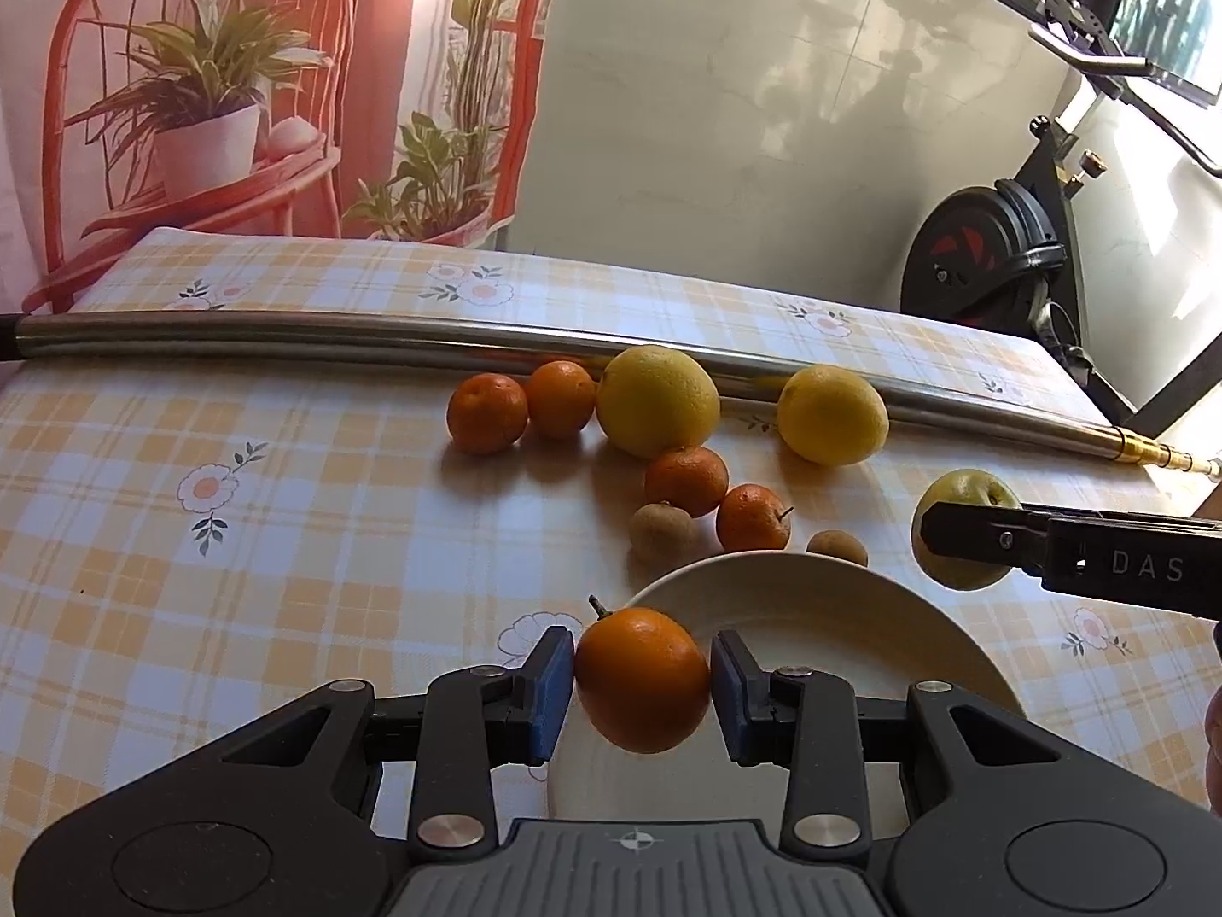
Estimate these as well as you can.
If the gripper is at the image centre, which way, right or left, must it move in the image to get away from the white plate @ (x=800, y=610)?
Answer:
left
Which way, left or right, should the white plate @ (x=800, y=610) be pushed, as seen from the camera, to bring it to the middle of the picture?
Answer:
left
